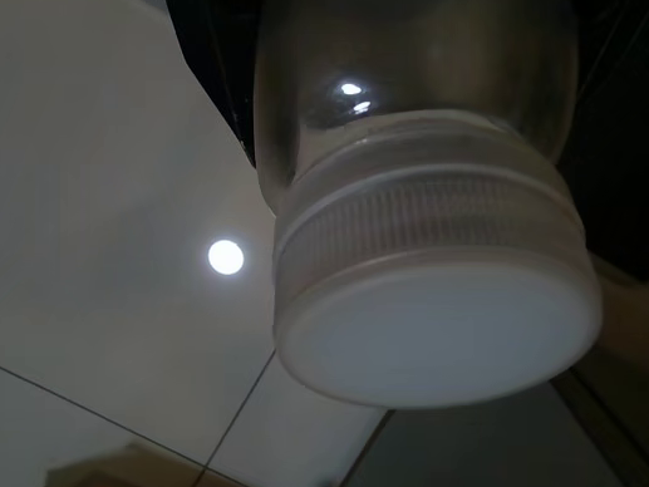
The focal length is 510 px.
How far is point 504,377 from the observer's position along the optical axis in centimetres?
7.6

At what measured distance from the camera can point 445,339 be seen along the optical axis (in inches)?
2.69

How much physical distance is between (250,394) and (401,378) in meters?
0.801

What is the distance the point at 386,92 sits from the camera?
6.7 cm

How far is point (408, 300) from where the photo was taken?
6.2 cm

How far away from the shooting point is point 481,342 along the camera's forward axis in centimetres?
6.9

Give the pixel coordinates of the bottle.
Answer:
(416, 162)

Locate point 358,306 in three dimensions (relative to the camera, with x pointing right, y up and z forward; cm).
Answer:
(0.4, -0.8, 6.2)

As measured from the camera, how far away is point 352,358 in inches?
2.80

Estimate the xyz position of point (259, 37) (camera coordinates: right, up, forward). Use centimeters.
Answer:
(-1.0, 3.2, 7.7)

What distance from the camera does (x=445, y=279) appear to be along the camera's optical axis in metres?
0.059

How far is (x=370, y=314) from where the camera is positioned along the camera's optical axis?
0.208 ft
